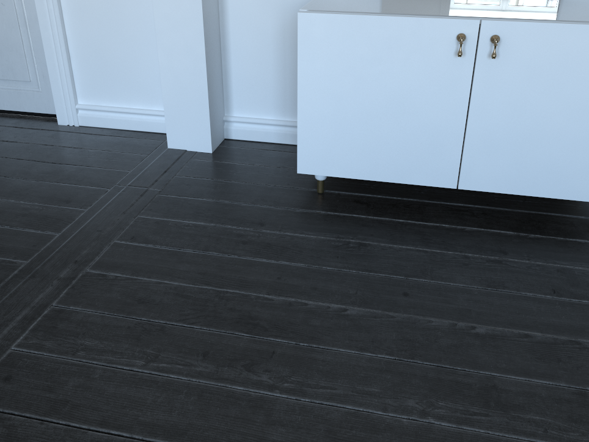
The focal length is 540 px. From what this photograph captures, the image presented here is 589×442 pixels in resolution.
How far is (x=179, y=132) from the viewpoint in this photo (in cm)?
251

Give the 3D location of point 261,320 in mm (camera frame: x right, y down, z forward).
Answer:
(-91, 275, 1552)

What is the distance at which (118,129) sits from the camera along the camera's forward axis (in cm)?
278

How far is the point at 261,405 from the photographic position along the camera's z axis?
1.31 metres

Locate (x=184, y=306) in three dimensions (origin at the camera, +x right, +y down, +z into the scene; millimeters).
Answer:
(-319, 244, 1604)

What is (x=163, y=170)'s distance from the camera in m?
2.36

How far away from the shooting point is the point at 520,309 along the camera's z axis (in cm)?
159

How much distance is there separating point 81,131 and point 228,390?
1.90m

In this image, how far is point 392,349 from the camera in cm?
146

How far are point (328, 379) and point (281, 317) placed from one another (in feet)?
0.83

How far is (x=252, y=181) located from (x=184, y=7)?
0.79 meters

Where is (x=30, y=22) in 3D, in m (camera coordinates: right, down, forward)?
(-1.35, -1.01, 2.66)

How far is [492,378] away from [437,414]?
0.63 ft

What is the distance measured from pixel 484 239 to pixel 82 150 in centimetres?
184

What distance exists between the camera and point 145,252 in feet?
6.03

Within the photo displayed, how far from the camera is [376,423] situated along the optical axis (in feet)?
4.16

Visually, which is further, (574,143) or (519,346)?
(574,143)

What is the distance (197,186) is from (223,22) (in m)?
0.78

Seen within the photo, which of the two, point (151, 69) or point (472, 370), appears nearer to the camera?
point (472, 370)

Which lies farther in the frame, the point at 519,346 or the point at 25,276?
the point at 25,276

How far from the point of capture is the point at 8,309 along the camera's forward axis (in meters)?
1.59

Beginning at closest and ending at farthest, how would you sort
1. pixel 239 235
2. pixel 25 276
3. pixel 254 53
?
pixel 25 276
pixel 239 235
pixel 254 53

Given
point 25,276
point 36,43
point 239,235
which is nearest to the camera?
point 25,276
